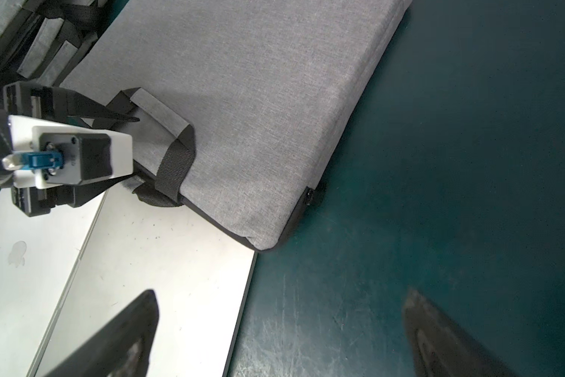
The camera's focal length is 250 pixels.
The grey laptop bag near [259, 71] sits 22.0 centimetres from the gripper's fingertips.
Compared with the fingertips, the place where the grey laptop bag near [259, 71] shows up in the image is higher.
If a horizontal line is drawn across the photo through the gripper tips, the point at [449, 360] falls below it.
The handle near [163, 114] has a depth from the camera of 27.1 centimetres.
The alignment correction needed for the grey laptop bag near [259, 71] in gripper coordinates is 1.8 centimetres left and 5.0 centimetres up.
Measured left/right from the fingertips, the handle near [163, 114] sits 12.2 centimetres left.
